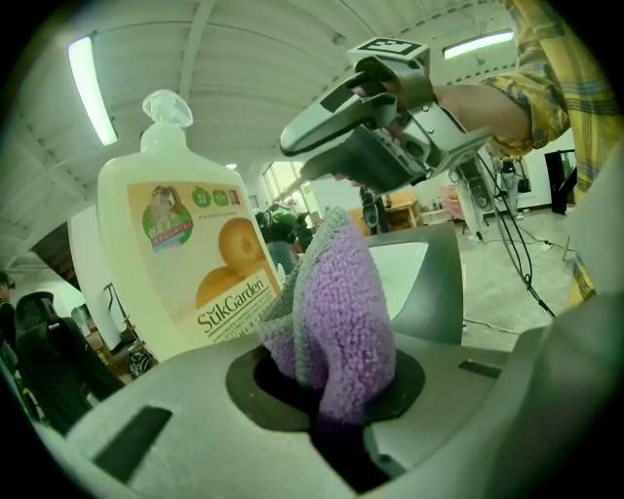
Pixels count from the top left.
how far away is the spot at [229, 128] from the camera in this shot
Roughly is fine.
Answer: 1.81 m
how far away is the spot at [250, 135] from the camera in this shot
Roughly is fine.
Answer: 2.24 m
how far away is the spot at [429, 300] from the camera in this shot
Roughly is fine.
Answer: 0.20 m
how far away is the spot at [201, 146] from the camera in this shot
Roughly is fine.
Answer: 1.88 m
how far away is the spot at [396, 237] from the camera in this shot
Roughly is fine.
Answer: 0.62 m
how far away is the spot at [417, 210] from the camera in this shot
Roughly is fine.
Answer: 3.23 m
